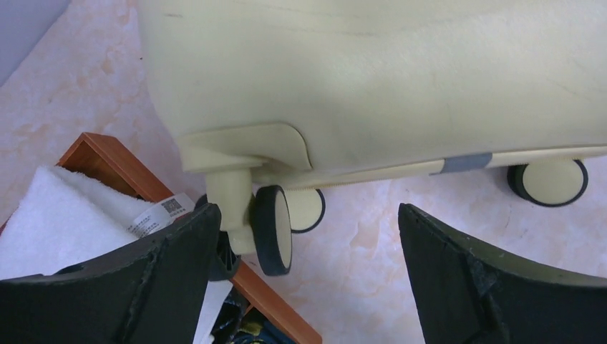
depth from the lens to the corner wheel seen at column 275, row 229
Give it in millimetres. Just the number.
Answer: 167
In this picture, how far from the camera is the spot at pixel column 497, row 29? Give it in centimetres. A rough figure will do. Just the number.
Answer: 12
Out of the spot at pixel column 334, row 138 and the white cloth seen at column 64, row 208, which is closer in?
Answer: spot at pixel column 334, row 138
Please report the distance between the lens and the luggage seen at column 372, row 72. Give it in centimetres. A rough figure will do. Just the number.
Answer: 13
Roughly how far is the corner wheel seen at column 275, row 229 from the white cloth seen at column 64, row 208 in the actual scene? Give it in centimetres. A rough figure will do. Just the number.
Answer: 24
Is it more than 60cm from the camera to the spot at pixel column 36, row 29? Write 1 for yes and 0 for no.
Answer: 0
